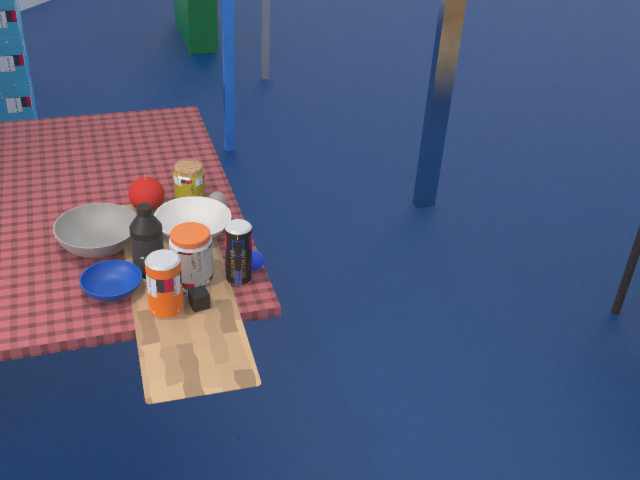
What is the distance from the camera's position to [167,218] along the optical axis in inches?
69.96

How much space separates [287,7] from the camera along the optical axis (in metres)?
5.032

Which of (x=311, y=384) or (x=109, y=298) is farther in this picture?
(x=311, y=384)

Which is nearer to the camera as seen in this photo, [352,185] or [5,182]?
[5,182]

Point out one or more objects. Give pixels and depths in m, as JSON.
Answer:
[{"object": "jar", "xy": [193, 253], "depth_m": 1.544}]

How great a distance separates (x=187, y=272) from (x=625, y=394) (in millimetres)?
1420

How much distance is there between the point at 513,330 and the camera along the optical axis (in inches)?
98.91

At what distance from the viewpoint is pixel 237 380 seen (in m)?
1.390

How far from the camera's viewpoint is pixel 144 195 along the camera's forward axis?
1.778 m

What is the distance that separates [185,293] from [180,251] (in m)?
0.086

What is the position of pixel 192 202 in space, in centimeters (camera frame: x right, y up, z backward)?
(-29.3, 8.6, -181.4)

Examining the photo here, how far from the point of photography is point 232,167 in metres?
3.289

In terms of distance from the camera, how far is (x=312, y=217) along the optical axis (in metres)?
3.002

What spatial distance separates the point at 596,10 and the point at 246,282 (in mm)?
4511

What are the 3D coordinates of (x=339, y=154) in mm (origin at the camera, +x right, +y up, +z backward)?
(85, 372, -3431)

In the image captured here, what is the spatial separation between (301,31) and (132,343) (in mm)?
2816

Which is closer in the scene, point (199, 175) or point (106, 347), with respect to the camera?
point (199, 175)

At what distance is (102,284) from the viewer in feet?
5.212
